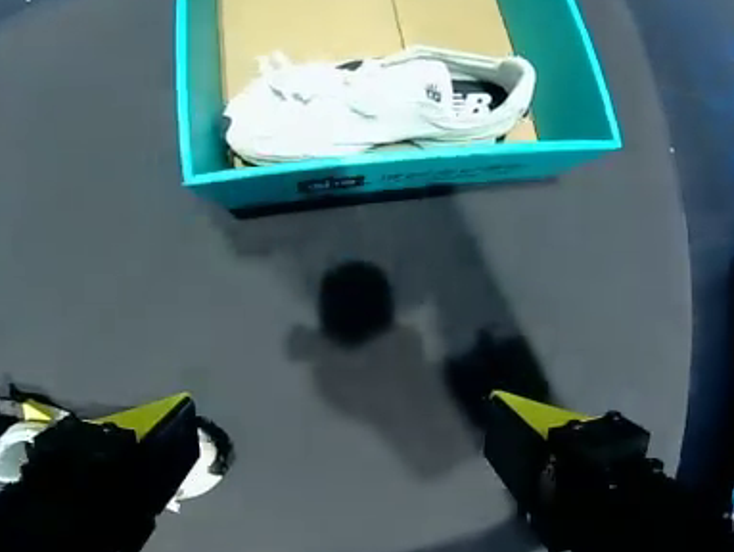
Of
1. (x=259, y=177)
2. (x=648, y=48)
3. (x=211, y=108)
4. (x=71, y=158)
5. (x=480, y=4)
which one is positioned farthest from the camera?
(x=648, y=48)

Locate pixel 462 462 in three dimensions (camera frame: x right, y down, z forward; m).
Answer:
(0.116, 0.223, 0.440)

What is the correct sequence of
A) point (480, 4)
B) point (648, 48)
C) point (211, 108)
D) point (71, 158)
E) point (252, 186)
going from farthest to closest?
point (648, 48), point (480, 4), point (71, 158), point (211, 108), point (252, 186)

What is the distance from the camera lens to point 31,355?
0.374 m

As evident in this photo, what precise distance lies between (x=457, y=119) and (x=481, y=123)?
26mm

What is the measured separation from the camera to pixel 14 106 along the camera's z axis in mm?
357

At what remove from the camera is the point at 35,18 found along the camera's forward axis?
1.151 ft

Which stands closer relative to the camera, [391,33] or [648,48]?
[391,33]

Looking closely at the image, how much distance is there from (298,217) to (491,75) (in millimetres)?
244

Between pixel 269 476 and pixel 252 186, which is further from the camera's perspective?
pixel 269 476

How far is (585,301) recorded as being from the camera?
0.454 meters

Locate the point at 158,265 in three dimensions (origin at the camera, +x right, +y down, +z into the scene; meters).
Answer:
(-0.222, -0.010, 0.394)

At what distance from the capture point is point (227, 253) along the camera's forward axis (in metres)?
0.403

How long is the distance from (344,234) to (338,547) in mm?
382

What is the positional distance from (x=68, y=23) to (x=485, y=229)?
61.5 cm

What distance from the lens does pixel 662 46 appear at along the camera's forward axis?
1.557 feet

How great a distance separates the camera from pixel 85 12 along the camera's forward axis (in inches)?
14.34

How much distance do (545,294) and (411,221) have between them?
7.20 inches

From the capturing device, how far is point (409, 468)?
0.432m

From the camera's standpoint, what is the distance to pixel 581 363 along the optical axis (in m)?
0.456

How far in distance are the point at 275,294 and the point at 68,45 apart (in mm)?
442

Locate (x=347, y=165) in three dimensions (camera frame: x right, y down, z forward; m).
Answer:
(-0.013, -0.078, 0.280)

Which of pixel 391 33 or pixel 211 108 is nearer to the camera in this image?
pixel 211 108
